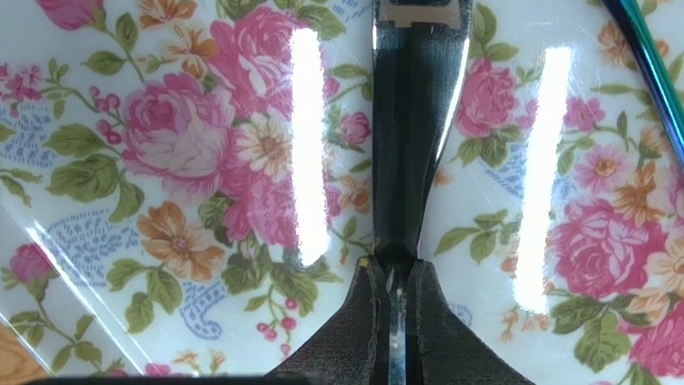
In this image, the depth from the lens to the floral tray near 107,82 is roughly 14.5 cm.
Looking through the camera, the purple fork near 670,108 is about 12.1 cm away.
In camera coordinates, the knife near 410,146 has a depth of 13.1 cm.
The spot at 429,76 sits 12.3 cm from the camera.
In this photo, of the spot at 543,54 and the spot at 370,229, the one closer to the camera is the spot at 543,54.
